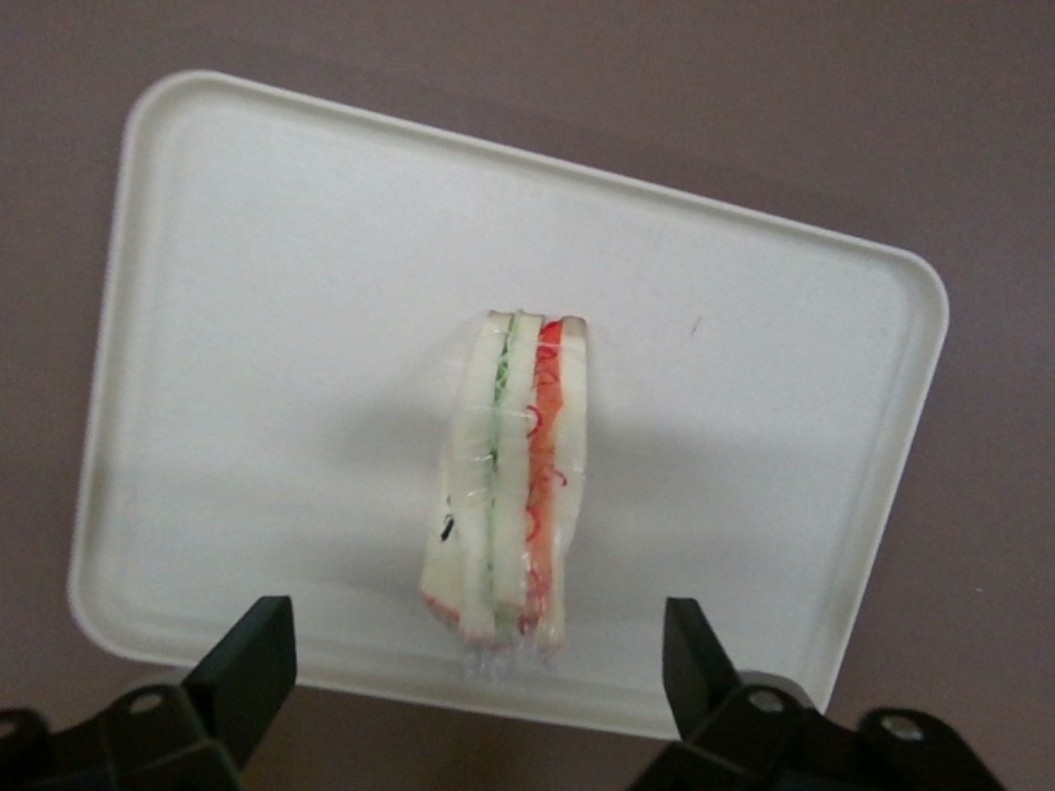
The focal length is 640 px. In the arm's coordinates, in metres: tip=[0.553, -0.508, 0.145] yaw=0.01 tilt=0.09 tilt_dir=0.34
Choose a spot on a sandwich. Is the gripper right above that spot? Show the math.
Sandwich: at (513, 477)
Spot straight below the gripper: (481, 523)
Error right in the image ≈ 0.012 m
Error up in the image ≈ 0.014 m
Image right, in the arm's axes = (cos(yaw), sin(yaw)) = (cos(0.01), sin(0.01)) = (1.000, 0.010)
Image up, in the arm's axes = (-sin(yaw), cos(yaw)) = (-0.010, 1.000)
Move = error right × image right + error up × image up = 0.012 × (1.000, 0.010) + 0.014 × (-0.010, 1.000) = (0.012, 0.014) m
New position = tip + move = (0.553, -0.508) + (0.012, 0.014) = (0.565, -0.494) m
Length of the move = √(0.012² + 0.014²) = 0.018 m
Lined up (within 0.02 m)? 0.018 < 0.02, so yes
